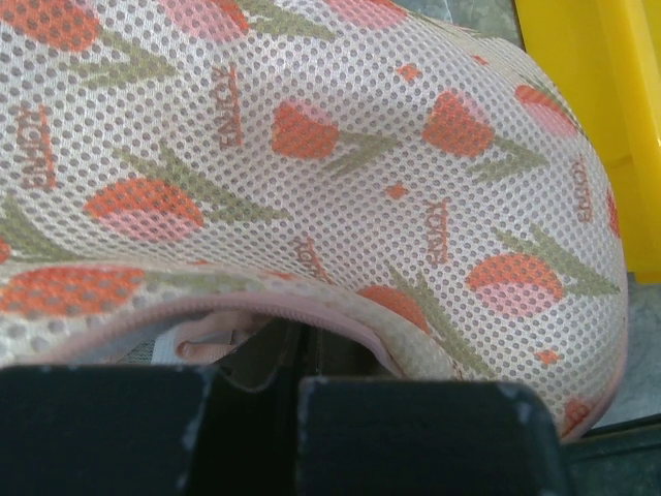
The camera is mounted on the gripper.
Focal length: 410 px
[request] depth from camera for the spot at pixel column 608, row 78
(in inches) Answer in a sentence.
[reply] In this image, the depth of the spot at pixel column 608, row 78 is roughly 7 inches.
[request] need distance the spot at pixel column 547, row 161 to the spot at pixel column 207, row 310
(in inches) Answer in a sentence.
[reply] From the spot at pixel column 547, row 161 to the spot at pixel column 207, row 310 it is 5 inches.
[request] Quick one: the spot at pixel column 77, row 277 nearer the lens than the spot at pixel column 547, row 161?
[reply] yes
